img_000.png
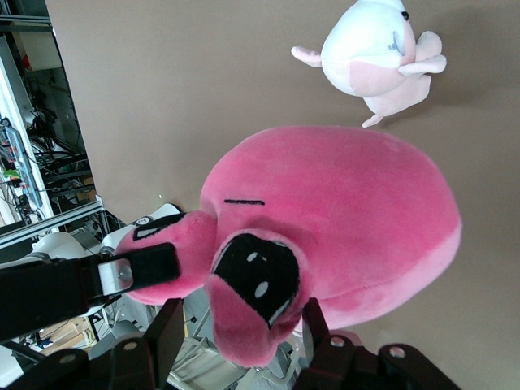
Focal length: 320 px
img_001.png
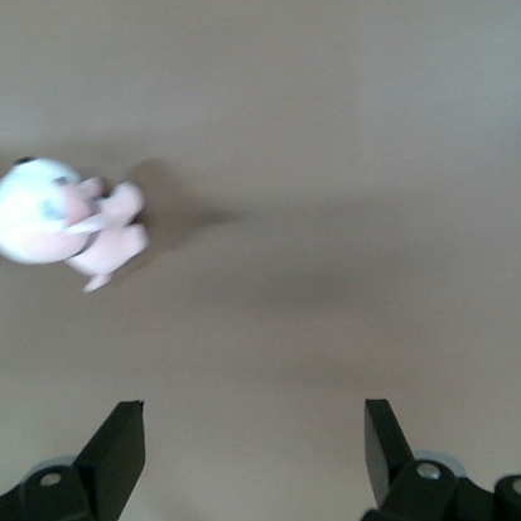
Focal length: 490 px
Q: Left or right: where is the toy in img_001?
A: Left
